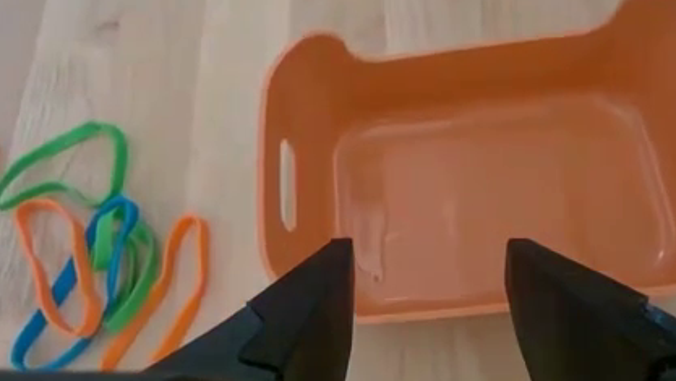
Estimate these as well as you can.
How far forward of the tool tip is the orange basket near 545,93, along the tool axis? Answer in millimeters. The orange basket near 545,93 is 123mm ahead.
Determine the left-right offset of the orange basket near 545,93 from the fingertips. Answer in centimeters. It comes to 5.6cm to the right.
